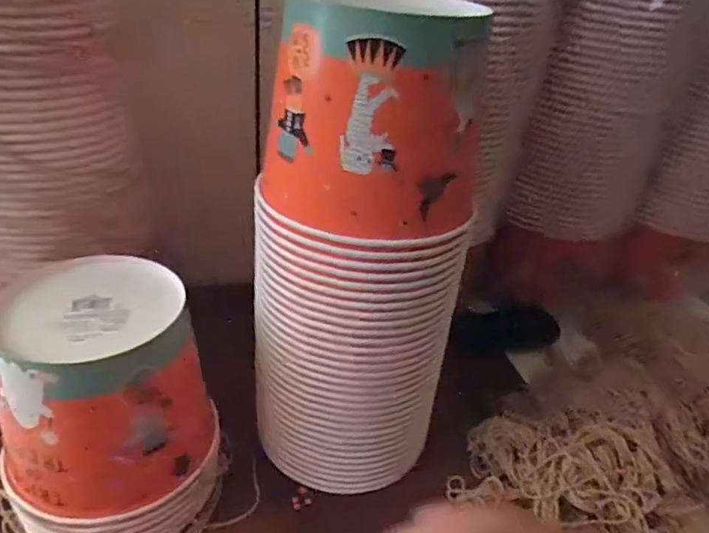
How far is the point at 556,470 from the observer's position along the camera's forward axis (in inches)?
19.12

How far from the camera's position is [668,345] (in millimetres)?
597

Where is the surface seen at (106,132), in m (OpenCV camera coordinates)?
(-0.204, -0.110, 0.467)

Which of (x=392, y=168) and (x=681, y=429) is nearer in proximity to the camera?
(x=392, y=168)

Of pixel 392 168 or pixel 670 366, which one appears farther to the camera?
pixel 670 366

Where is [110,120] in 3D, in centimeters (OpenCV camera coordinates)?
(-20.0, -12.0, 46.5)

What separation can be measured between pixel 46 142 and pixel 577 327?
1.917 feet

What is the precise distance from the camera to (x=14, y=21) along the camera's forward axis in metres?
0.395

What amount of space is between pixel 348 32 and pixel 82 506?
36.7 cm

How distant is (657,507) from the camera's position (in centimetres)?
45.8

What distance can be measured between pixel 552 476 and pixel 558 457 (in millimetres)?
19

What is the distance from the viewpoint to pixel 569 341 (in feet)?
2.207

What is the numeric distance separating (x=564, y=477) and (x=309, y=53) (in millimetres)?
390

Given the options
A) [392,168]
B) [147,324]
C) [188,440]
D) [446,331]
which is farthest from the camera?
[446,331]

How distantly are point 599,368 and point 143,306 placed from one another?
18.14 inches

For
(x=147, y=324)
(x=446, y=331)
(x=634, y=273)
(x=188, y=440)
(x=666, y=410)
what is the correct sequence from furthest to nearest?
(x=634, y=273) > (x=666, y=410) > (x=446, y=331) > (x=188, y=440) > (x=147, y=324)

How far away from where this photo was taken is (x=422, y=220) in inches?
14.53

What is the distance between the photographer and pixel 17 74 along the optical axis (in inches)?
16.15

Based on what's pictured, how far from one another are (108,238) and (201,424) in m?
0.183

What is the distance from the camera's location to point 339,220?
1.213ft

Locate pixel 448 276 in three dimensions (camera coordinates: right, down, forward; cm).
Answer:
(7.2, 0.8, 43.9)

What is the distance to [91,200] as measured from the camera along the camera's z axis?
1.560 ft

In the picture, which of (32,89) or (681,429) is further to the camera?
(681,429)
